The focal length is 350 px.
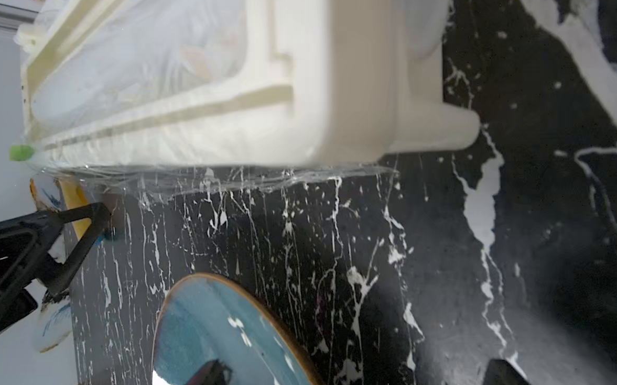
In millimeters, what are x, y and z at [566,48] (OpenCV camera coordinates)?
(75, -39, 92)

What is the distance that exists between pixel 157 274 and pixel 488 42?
13.06 inches

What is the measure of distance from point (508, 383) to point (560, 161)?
6.0 cm

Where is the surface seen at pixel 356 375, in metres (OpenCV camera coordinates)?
(0.023, 0.080, 0.168)

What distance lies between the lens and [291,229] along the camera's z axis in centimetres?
19.6

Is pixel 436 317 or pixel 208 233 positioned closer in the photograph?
pixel 436 317

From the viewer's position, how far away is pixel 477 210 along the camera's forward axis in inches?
4.58

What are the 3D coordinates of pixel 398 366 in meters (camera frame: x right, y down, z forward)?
(0.039, 0.069, 0.148)

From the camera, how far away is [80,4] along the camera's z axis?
17.9 cm

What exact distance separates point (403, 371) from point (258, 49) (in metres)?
0.133

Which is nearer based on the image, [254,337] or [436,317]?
[436,317]

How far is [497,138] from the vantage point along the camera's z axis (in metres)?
0.109

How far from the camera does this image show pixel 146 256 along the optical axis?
1.204ft

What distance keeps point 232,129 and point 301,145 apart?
0.020 metres

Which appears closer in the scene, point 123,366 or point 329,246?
point 329,246

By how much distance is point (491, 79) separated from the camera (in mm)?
109

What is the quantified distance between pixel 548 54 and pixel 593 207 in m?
0.044

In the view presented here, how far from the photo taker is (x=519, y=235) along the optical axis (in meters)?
0.107

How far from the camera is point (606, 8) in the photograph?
0.084 m

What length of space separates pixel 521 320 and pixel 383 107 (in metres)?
0.090

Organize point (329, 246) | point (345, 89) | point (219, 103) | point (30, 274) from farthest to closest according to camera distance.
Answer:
point (30, 274) → point (329, 246) → point (219, 103) → point (345, 89)

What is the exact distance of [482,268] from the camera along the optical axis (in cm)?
11.7

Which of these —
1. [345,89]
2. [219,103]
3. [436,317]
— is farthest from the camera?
[436,317]
